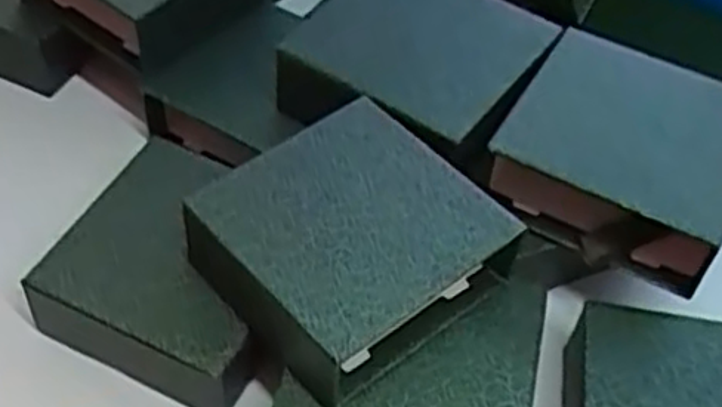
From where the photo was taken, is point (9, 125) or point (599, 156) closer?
point (599, 156)

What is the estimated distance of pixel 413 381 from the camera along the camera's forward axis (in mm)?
329

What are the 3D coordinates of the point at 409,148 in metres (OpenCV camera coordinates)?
(0.018, -0.021, 0.352)

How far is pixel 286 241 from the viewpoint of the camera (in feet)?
1.046

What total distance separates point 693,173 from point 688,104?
0.039 metres

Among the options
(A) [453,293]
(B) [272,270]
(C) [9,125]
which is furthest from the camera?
(C) [9,125]

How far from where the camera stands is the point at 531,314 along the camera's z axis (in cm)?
35.5

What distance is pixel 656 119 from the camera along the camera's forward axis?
37.3cm

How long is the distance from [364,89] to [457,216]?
0.240 ft

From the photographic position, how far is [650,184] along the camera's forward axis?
1.146ft

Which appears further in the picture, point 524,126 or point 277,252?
point 524,126

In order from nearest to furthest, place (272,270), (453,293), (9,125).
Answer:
(272,270)
(453,293)
(9,125)

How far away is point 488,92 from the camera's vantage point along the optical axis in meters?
0.383

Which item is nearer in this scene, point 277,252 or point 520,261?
point 277,252

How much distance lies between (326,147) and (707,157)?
14.8 centimetres

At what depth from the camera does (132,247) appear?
0.364 m

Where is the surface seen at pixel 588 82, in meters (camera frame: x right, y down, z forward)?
(0.095, -0.051, 0.390)

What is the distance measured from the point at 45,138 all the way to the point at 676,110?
0.302 m

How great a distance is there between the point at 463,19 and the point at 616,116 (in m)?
0.079

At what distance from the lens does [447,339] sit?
342 mm

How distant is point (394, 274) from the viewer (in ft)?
1.035

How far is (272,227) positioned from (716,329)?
0.178m

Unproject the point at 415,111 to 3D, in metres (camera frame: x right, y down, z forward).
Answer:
(0.022, -0.037, 0.374)
